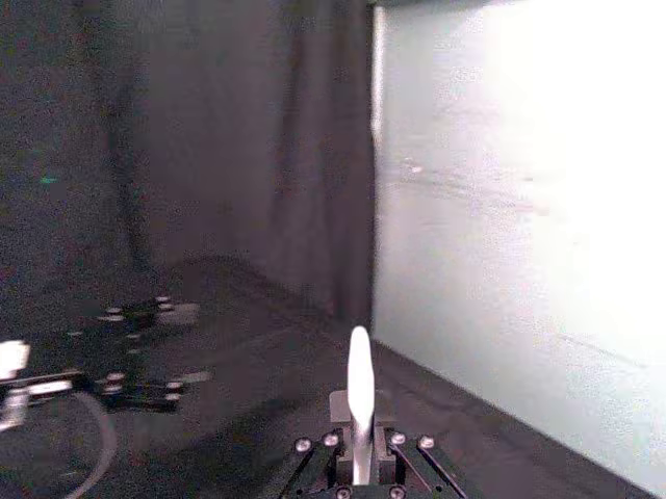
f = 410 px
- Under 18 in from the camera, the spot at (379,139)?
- No.
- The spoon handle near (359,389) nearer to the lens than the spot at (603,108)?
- Yes.
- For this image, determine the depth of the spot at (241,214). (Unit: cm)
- 83.1 cm.
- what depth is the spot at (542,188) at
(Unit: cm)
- 62.9 cm.
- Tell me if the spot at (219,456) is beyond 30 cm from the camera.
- Yes.
